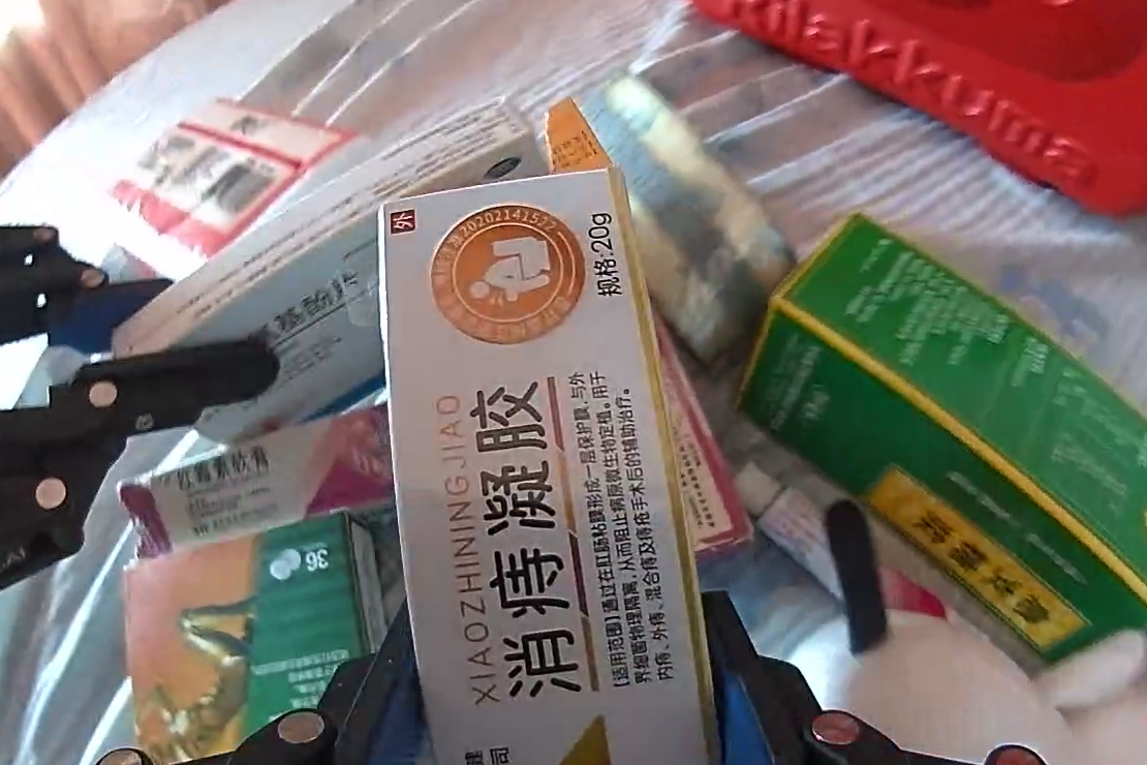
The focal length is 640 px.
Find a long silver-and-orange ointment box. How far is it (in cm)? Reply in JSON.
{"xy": [552, 519], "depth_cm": 9.5}
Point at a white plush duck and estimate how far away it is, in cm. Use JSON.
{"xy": [1027, 726], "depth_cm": 12.0}
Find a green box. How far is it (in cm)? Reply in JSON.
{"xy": [986, 436], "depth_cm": 12.0}
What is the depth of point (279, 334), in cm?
15.3
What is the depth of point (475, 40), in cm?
28.7
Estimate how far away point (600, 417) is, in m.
0.099
